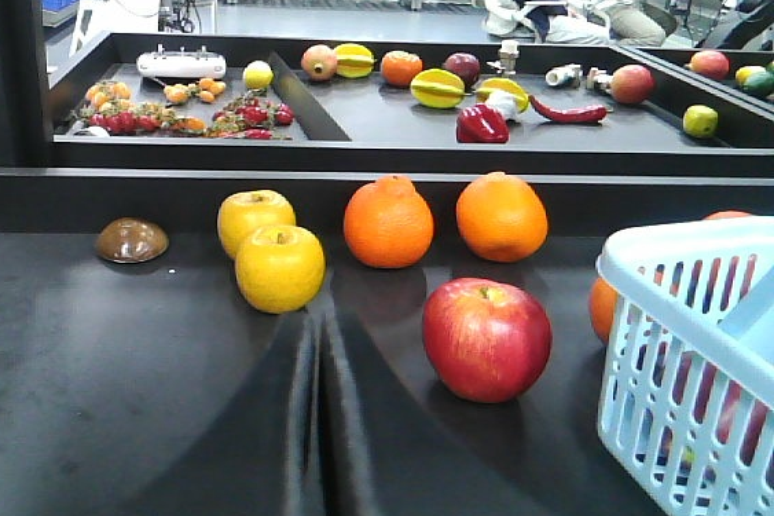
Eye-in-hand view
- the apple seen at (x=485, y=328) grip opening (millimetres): 93
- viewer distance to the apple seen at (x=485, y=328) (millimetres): 499
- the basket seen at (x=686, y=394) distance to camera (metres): 0.40
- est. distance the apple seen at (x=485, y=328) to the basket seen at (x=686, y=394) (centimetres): 14
